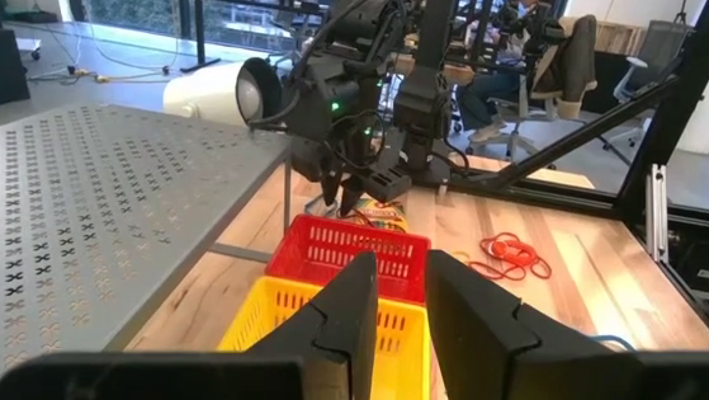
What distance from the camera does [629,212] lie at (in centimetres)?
65.0

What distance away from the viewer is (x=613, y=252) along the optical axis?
0.579 metres

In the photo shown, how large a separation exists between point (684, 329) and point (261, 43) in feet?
13.444

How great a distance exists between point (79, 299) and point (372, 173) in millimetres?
338

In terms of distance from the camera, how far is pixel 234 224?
536mm

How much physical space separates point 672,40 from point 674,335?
3862 mm

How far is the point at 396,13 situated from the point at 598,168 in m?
3.155

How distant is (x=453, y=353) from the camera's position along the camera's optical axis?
0.268ft

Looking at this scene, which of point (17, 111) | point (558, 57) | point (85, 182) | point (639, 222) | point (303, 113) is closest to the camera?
point (85, 182)

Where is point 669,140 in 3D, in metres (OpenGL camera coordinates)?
(0.471, 0.089, -0.593)

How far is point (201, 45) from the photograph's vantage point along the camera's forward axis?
13.030 feet

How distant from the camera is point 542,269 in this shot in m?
0.520

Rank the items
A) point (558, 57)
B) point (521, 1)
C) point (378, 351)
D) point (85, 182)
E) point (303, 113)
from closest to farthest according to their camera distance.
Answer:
point (85, 182) < point (378, 351) < point (303, 113) < point (521, 1) < point (558, 57)

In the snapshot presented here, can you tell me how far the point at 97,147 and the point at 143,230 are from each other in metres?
0.137

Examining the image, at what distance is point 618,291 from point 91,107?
0.633 metres

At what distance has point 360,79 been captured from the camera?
1.402 ft

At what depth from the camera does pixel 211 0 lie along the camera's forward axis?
374.6cm

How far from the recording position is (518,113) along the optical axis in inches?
105.04

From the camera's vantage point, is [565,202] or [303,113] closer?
[303,113]

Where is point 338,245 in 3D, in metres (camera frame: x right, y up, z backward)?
(-0.018, -0.052, -0.469)

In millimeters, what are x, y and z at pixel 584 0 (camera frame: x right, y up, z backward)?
(1951, 1692, -3379)

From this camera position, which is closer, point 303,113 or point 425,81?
point 303,113
